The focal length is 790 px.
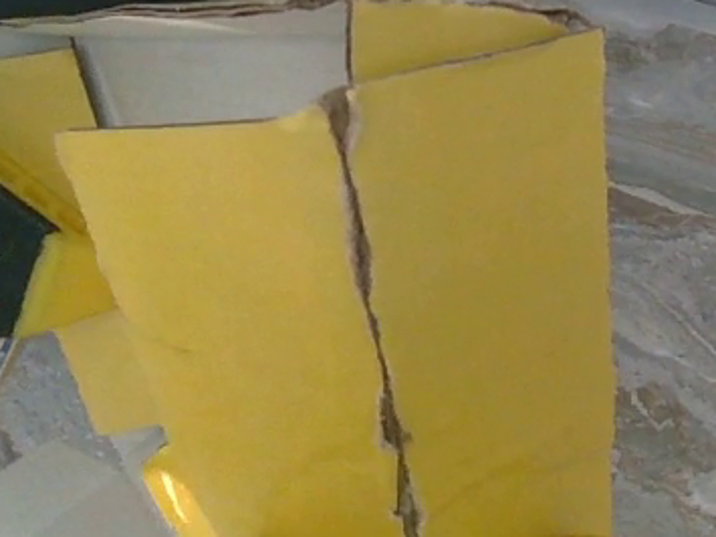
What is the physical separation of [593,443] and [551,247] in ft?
0.085

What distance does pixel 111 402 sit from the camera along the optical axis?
0.874ft

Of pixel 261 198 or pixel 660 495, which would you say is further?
pixel 660 495

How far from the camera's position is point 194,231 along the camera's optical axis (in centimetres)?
7.4

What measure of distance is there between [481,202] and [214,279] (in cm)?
2.6

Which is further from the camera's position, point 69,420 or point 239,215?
point 69,420

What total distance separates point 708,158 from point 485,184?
0.381 m

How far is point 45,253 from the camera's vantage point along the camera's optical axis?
22.5 cm

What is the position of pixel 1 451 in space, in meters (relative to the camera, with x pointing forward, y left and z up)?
(0.449, 0.199, -0.102)

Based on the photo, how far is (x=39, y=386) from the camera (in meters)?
0.459

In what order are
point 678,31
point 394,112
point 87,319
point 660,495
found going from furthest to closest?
point 678,31
point 660,495
point 87,319
point 394,112

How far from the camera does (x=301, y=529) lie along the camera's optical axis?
86mm

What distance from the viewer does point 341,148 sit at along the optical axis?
0.064m

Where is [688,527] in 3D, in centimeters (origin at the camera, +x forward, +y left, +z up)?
(34.2, -14.9, -11.6)

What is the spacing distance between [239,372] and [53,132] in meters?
0.180

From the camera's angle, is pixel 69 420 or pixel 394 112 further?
pixel 69 420

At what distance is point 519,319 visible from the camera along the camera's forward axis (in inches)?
3.08

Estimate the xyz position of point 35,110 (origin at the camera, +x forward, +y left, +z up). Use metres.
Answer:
(0.231, 0.092, 0.045)

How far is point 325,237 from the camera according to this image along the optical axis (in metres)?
0.068

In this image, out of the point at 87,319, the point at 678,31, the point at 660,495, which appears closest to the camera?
the point at 87,319

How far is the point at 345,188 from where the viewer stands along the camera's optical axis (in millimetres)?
66

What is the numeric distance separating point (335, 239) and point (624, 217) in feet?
1.205

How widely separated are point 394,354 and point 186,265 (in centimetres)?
2.2
